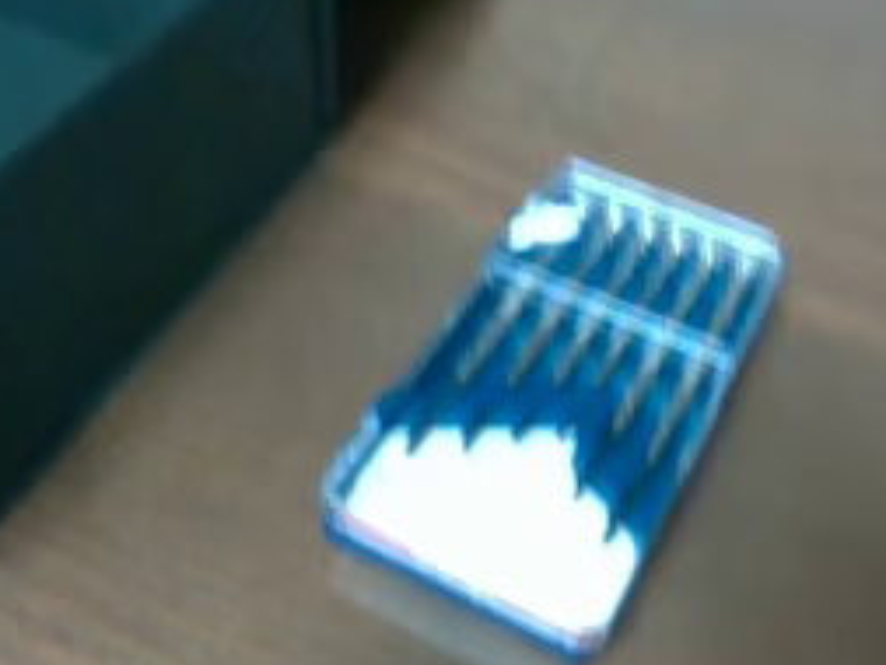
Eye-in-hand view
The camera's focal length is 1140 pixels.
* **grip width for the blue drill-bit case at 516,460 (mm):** 70
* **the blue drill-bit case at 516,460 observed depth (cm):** 27.1
